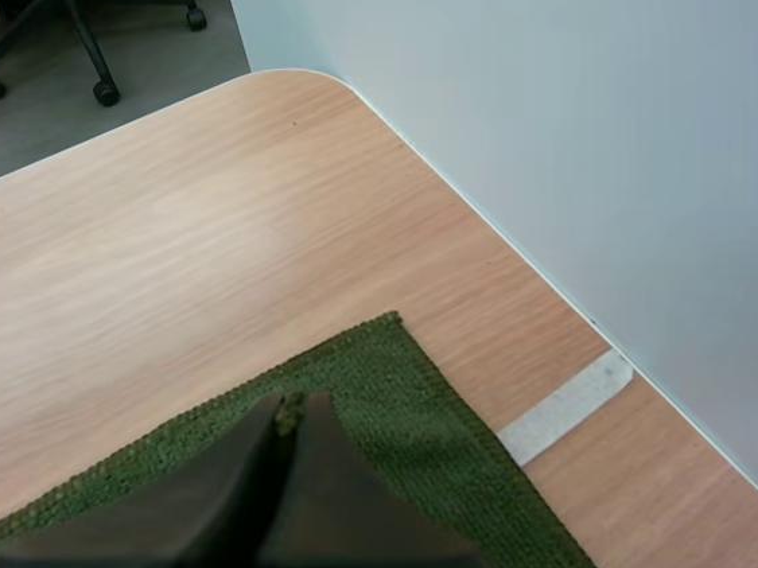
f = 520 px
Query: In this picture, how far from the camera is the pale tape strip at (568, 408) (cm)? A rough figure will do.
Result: 16cm
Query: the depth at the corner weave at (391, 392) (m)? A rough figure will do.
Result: 0.17m
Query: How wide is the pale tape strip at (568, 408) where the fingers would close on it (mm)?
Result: 12mm
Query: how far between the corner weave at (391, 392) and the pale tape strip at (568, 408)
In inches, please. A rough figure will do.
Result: 2in
